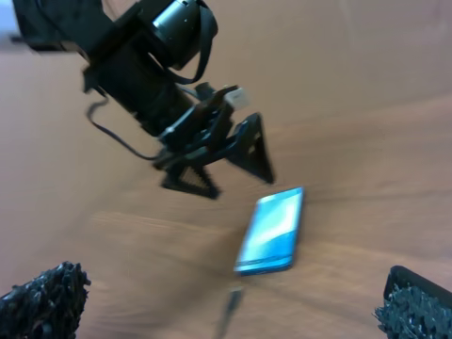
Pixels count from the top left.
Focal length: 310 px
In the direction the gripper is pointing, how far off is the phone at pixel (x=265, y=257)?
22.8cm
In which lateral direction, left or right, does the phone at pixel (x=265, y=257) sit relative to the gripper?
right
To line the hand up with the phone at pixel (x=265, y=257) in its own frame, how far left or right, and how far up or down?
3.2cm to the right / 18.8cm down
